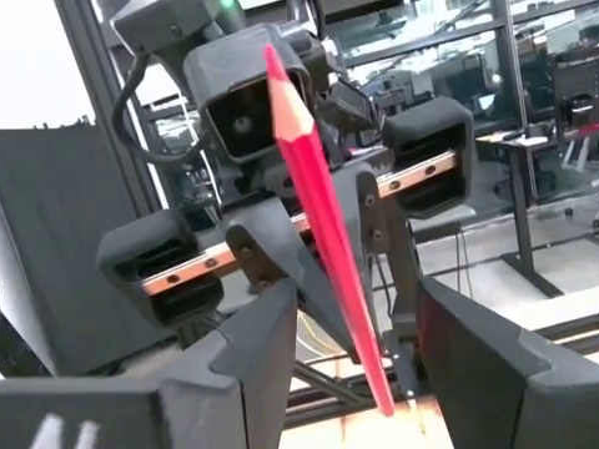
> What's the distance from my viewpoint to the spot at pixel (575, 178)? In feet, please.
That's 11.6 feet.
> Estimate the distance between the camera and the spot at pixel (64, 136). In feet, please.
10.0 feet or so.
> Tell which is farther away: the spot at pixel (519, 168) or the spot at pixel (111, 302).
I'd go with the spot at pixel (111, 302).
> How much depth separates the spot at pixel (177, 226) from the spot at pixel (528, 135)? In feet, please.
The gap is 7.3 feet.
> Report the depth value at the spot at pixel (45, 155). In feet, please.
Around 9.8 feet.
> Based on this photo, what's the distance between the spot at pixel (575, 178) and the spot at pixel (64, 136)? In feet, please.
It comes to 14.0 feet.
